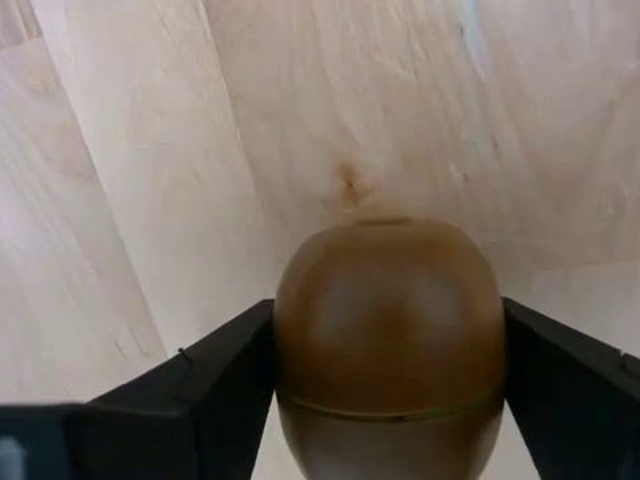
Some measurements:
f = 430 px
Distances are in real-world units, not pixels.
### how far away is the spot at pixel <503, 246> from the spot at pixel <446, 220>
About 0.016m

### how far is it the spot at pixel <528, 119> to the spot at pixel <314, 343>
About 0.070m

### Tell me the distance between the spot at pixel <20, 296> and the spot at pixel <315, 156>.
About 0.116m

